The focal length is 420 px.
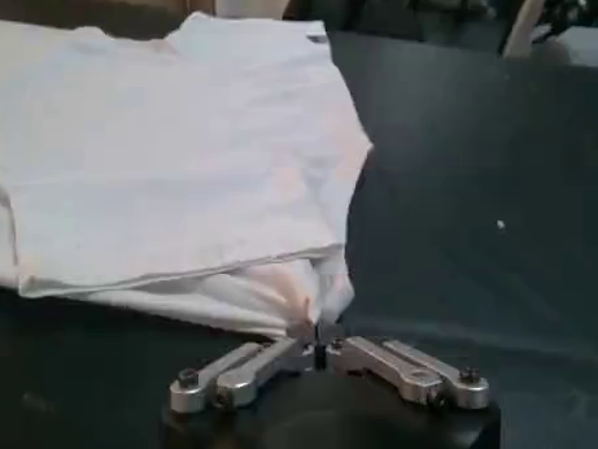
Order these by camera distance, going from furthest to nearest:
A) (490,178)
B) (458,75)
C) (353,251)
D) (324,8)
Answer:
1. (324,8)
2. (458,75)
3. (490,178)
4. (353,251)

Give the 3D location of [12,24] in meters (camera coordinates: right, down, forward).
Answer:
(-0.334, -0.233, 0.486)

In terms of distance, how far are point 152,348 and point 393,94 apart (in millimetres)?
363

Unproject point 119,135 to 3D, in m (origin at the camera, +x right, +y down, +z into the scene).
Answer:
(-0.141, -0.070, 0.333)

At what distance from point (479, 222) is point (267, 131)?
18.1 centimetres

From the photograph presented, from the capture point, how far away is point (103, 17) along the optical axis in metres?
0.56

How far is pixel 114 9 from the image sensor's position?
1.932 feet

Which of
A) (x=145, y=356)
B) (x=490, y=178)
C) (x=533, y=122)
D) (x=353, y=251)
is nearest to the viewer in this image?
(x=145, y=356)

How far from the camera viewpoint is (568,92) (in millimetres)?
496

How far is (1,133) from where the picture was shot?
0.32 meters

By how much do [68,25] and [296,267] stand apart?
19.96 inches

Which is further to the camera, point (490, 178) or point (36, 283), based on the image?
point (490, 178)

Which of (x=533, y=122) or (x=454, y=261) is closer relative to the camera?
(x=454, y=261)

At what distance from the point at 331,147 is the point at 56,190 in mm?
203

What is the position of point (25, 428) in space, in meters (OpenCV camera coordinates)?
(-0.124, 0.093, 0.188)

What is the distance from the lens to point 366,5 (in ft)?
4.94

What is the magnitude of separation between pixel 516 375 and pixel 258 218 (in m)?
0.17

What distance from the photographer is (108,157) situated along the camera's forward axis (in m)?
0.31

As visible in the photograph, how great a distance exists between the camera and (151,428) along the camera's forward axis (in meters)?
0.19

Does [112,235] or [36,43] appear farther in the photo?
[36,43]

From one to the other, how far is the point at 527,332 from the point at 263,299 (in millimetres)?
155

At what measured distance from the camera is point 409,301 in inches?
10.10

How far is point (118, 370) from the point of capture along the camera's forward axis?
21.1 centimetres
